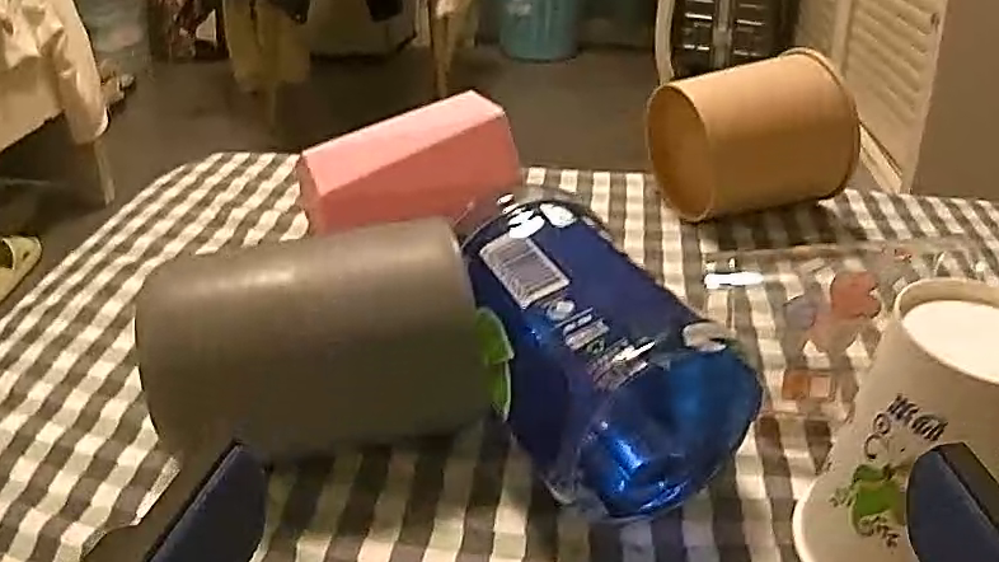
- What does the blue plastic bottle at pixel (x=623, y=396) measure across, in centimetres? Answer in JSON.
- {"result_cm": 6.0}
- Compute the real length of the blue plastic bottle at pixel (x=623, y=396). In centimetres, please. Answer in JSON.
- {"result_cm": 11.2}
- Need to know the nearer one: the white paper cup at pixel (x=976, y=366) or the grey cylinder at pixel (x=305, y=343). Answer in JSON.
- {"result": "white paper cup"}
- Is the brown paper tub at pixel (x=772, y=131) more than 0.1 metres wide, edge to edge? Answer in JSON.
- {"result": false}
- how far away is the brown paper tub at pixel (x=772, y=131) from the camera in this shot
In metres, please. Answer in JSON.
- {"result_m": 0.380}
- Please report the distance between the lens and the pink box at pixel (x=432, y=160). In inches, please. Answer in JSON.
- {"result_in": 13.9}
